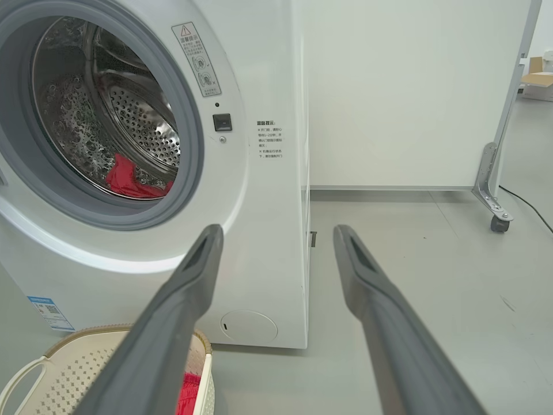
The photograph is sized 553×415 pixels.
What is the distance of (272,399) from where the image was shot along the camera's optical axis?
1.525ft

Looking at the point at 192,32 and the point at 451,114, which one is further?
the point at 451,114

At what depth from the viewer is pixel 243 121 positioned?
31.6cm

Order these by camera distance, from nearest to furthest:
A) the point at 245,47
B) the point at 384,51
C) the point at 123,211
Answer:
the point at 245,47 → the point at 123,211 → the point at 384,51

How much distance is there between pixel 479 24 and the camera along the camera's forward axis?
2.210 feet

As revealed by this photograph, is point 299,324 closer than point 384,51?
Yes

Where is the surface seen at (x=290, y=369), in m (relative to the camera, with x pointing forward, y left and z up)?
(0.507, -0.025, -0.289)

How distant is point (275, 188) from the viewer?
34.2 centimetres

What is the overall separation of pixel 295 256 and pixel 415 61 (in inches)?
25.76

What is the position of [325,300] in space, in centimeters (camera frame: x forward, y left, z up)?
(64.0, -10.9, -20.8)

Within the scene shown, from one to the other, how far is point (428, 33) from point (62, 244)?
36.05 inches

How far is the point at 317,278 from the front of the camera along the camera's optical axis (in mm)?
698

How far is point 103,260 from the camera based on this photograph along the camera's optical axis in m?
0.456

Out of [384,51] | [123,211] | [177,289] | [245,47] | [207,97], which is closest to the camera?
[177,289]

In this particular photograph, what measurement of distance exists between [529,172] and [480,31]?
71.6 cm

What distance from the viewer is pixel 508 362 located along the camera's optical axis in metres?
0.498

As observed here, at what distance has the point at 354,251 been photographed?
88 mm

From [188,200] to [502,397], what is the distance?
0.582 m

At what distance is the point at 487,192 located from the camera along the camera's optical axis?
890mm

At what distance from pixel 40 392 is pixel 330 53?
35.77 inches

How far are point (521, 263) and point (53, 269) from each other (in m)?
1.018

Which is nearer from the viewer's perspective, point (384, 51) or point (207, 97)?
point (207, 97)

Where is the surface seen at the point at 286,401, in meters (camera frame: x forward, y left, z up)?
(0.461, -0.017, -0.317)
